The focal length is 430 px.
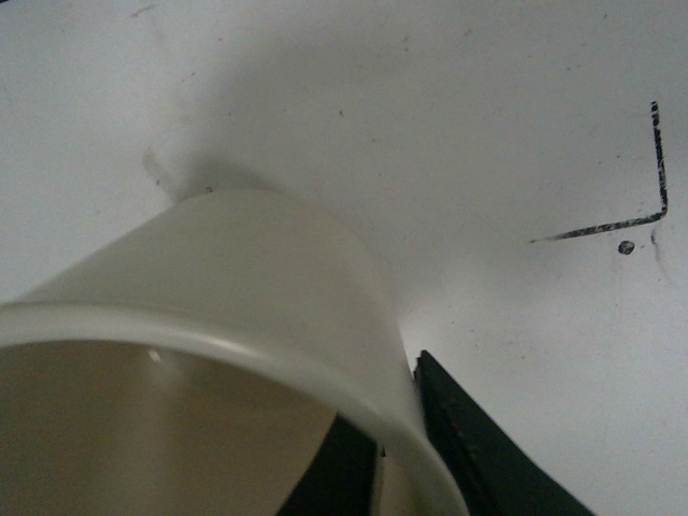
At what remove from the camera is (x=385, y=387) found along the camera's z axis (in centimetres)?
7.5

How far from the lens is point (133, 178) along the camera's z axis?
153mm

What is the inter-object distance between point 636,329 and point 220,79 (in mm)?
160

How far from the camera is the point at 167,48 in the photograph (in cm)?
14.3

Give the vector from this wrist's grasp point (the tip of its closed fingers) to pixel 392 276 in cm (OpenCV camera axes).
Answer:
(0.9, -1.8, 4.7)

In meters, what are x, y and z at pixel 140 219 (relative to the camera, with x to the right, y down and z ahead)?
(-0.074, -0.016, 0.155)

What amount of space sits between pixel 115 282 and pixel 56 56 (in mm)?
126

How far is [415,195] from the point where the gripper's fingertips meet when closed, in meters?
0.063

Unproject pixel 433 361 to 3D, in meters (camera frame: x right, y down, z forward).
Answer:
(0.019, 0.021, 0.093)

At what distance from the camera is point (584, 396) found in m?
0.145

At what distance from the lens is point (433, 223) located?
0.142 metres

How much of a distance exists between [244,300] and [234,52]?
0.345 feet

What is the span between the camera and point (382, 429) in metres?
0.064

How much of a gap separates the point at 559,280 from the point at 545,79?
6.3 centimetres

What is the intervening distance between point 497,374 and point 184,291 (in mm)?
118

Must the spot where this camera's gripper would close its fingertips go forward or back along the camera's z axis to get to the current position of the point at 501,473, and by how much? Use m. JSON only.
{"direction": "back", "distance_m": 0.038}

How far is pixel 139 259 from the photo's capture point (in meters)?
0.080

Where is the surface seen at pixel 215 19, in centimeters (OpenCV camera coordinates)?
(-4.2, -8.0, 13.9)

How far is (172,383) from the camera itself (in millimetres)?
145

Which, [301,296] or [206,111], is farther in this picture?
[206,111]

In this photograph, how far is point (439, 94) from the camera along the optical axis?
134mm

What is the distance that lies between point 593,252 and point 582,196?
0.018 metres

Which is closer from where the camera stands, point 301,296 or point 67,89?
point 301,296

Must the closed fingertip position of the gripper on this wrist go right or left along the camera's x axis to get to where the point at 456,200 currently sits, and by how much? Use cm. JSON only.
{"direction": "right", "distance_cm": 2.9}

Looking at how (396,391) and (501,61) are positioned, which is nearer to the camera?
(396,391)
